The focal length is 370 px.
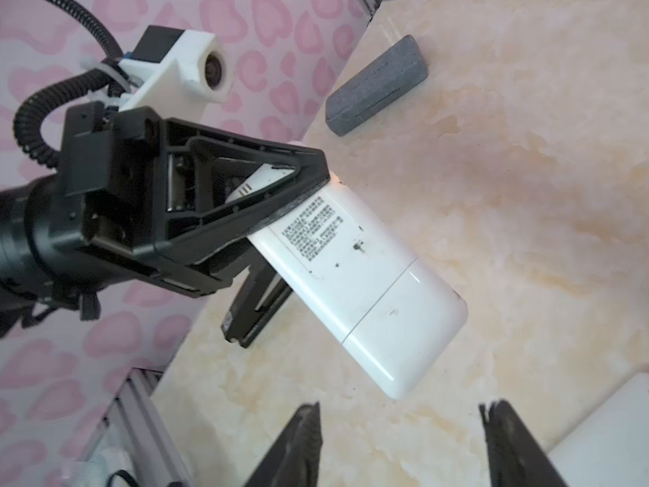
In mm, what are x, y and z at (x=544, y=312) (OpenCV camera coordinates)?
(182, 54, 278)

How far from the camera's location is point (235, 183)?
20.9cm

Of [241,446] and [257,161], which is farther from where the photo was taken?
[241,446]

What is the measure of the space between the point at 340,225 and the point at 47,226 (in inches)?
5.13

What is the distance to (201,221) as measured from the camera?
180 millimetres

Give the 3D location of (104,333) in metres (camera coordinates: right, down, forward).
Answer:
(-0.309, 0.119, 0.621)

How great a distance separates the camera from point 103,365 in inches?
25.04

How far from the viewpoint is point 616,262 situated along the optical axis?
252mm

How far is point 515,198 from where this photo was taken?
1.073 feet

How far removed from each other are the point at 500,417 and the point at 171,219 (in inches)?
6.00

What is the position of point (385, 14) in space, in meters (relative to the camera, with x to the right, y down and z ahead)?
(0.108, -0.374, 0.602)

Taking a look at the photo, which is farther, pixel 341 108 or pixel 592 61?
pixel 341 108

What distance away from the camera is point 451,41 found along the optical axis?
469 millimetres

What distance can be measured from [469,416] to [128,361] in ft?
1.796

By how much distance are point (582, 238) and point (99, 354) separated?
2.165ft

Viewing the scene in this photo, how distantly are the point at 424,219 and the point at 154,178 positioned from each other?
0.912 feet

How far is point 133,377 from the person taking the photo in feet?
2.141

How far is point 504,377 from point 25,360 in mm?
603

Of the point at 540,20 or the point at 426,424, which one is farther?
the point at 540,20

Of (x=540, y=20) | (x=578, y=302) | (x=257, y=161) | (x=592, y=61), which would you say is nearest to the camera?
(x=257, y=161)

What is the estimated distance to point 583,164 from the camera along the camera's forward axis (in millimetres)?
293

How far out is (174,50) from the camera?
229mm

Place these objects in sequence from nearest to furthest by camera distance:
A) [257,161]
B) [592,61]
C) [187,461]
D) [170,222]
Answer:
[170,222] < [257,161] < [592,61] < [187,461]
